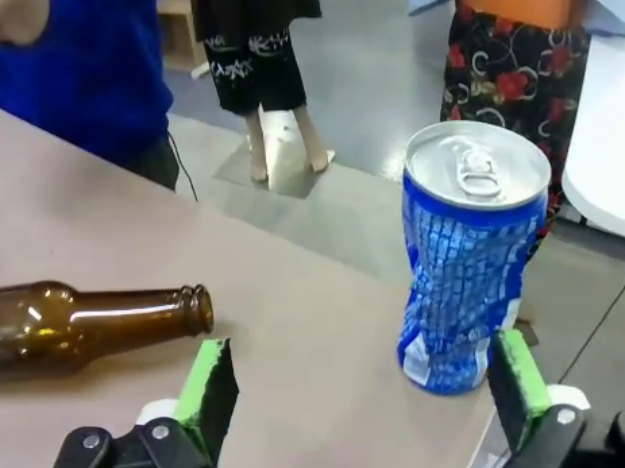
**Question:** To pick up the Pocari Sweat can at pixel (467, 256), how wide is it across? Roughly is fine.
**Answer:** Approximately 5 centimeters

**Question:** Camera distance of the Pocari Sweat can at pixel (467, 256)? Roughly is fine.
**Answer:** Approximately 16 centimeters

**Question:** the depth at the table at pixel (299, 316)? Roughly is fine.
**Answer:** Approximately 27 centimeters

